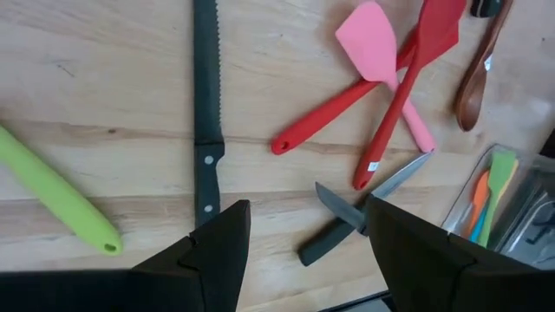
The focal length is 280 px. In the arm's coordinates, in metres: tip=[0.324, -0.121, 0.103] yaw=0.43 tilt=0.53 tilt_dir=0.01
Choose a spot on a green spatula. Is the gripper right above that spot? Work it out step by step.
Green spatula: at (52, 195)
Going straight down, the gripper lands at: (221, 115)
Error right in the image ≈ -0.106 m
Error up in the image ≈ -0.029 m
Image right, in the arm's axes = (cos(yaw), sin(yaw)) = (cos(0.43), sin(0.43)) = (0.909, 0.417)
Image up, in the arm's axes = (-sin(yaw), cos(yaw)) = (-0.417, 0.909)
Move = error right × image right + error up × image up = -0.106 × (0.909, 0.417) + (-0.029) × (-0.417, 0.909) = (-0.084, -0.071) m
Goal = tip + move = (0.324, -0.121) + (-0.084, -0.071) = (0.240, -0.192) m
Distance to move = √((-0.084)² + (-0.071)²) = 0.110 m
Lined up (within 0.02 m)? 0.110 ≥ 0.02, so no
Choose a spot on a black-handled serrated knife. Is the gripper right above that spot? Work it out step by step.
Black-handled serrated knife: at (205, 130)
Going straight down, the gripper lands at: (221, 115)
Error right in the image ≈ -0.012 m
Error up in the image ≈ -0.008 m
Image right, in the arm's axes = (cos(yaw), sin(yaw)) = (cos(0.43), sin(0.43)) = (0.909, 0.417)
Image up, in the arm's axes = (-sin(yaw), cos(yaw)) = (-0.417, 0.909)
Move = error right × image right + error up × image up = -0.012 × (0.909, 0.417) + (-0.008) × (-0.417, 0.909) = (-0.008, -0.012) m
Goal = tip + move = (0.324, -0.121) + (-0.008, -0.012) = (0.316, -0.133) m
Distance to move = √((-0.008)² + (-0.012)²) = 0.014 m
Lined up (within 0.02 m)? 0.014 < 0.02, so yes
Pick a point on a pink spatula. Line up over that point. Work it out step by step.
Pink spatula: at (381, 60)
Going straight down, the gripper lands at: (221, 115)
Error right in the image ≈ 0.127 m
Error up in the image ≈ 0.024 m
Image right, in the arm's axes = (cos(yaw), sin(yaw)) = (cos(0.43), sin(0.43)) = (0.909, 0.417)
Image up, in the arm's axes = (-sin(yaw), cos(yaw)) = (-0.417, 0.909)
Move = error right × image right + error up × image up = 0.127 × (0.909, 0.417) + 0.024 × (-0.417, 0.909) = (0.105, 0.075) m
Goal = tip + move = (0.324, -0.121) + (0.105, 0.075) = (0.429, -0.046) m
Distance to move = √(0.105² + 0.075²) = 0.129 m
Lined up to begin with (within 0.02 m)? 0.129 ≥ 0.02, so no
